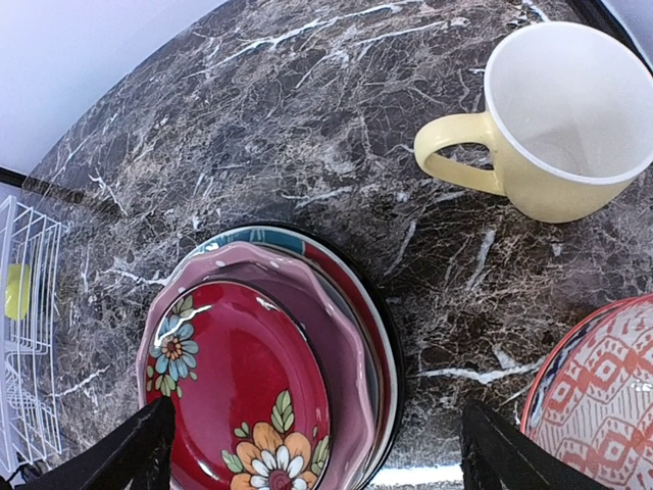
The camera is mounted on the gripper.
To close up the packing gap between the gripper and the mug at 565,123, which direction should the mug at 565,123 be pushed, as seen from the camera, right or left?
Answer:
left
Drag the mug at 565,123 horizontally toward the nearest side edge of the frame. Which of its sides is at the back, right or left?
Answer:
left
